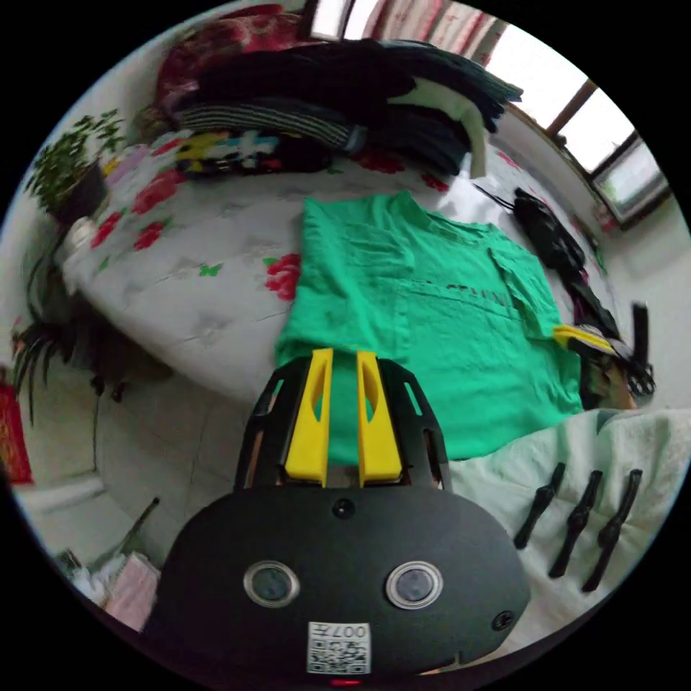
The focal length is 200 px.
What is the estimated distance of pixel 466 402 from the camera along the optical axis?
0.876 feet

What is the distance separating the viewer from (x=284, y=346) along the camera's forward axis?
0.806ft

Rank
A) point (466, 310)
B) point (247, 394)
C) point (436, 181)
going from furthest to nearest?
point (436, 181) > point (466, 310) > point (247, 394)

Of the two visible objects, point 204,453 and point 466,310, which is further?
point 204,453

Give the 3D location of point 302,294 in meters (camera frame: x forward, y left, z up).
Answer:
(0.262, 0.061, 0.078)

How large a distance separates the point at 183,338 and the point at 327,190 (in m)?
0.37

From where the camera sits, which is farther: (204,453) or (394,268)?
(204,453)

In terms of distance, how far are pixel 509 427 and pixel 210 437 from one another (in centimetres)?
123.7

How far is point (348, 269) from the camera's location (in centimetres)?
28.9

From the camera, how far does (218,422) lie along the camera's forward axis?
2.935 ft

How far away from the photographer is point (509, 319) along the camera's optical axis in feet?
1.04

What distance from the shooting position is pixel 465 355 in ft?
0.93

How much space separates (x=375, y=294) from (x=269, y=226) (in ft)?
0.71

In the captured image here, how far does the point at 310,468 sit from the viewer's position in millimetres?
61

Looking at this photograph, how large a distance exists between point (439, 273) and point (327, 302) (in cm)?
20.3

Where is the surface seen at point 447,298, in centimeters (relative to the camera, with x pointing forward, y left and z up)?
(30.1, -16.3, 8.7)

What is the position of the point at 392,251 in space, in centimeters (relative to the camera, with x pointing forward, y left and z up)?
(29.7, -7.2, 16.1)

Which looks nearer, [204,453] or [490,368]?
[490,368]

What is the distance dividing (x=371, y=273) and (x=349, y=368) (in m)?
0.15

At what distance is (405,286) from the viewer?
29.4cm

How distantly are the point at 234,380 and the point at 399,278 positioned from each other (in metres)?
0.28

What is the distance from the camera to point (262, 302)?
0.26 metres

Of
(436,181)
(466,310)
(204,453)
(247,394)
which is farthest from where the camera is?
(204,453)
